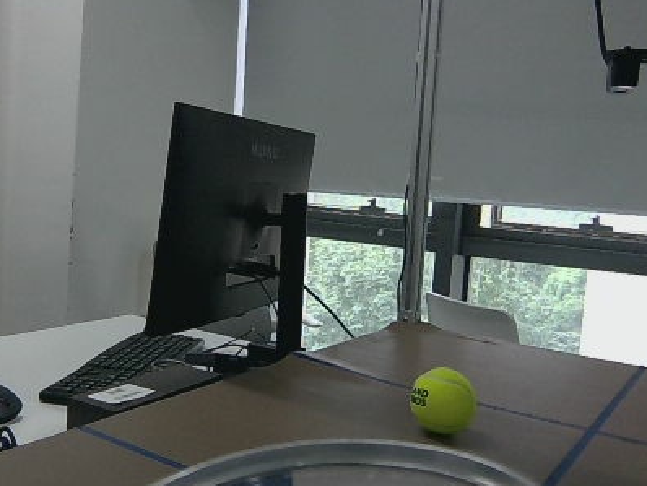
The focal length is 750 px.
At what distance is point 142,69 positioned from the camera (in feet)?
8.159

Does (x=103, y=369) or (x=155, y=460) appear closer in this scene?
(x=155, y=460)

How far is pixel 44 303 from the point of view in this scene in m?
2.323

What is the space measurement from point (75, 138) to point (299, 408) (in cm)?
165.6

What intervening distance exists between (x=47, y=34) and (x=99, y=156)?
16.28 inches

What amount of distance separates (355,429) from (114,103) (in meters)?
1.849

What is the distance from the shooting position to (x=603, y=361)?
1.220m

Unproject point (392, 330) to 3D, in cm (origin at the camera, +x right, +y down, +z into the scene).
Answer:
(11.7, 15.0, 131.4)

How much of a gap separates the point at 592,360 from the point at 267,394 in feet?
1.919

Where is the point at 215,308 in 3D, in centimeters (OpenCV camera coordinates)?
(-16.3, 9.8, 113.0)

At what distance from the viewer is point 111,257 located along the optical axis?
244.1cm

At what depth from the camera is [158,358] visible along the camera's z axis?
4.337ft

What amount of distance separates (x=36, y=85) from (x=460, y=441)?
1972mm

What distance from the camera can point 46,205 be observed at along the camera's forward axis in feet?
7.572

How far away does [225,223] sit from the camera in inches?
44.20

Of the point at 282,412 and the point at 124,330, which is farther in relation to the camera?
the point at 124,330

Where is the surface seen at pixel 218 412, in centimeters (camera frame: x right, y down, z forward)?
(-11.3, 18.3, 81.4)

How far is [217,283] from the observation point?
44.21 inches

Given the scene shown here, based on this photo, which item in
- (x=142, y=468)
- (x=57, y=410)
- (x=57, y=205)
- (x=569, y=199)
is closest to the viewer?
(x=142, y=468)

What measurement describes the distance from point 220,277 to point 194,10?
72.35 inches

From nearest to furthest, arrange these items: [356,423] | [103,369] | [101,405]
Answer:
[356,423] → [101,405] → [103,369]

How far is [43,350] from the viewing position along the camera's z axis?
1.361 metres

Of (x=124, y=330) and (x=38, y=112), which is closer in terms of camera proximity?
(x=124, y=330)
